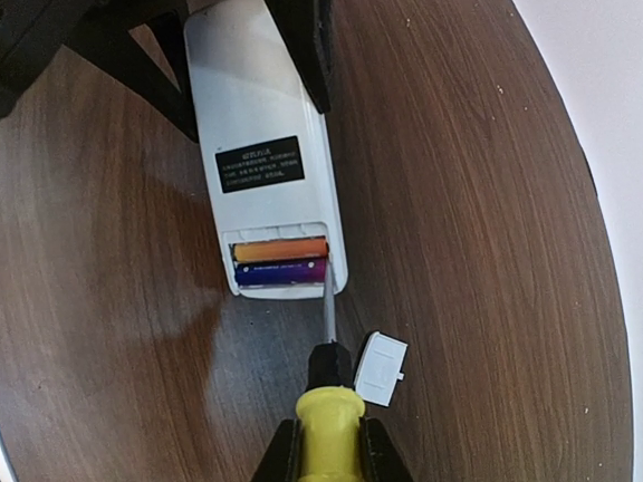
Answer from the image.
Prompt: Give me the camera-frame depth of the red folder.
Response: no red folder in view

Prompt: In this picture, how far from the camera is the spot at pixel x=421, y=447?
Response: 0.261 m

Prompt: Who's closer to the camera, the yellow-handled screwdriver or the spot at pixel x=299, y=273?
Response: the yellow-handled screwdriver

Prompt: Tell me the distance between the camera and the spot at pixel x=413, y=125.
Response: 0.324 m

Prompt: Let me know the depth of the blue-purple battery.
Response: 0.158 m

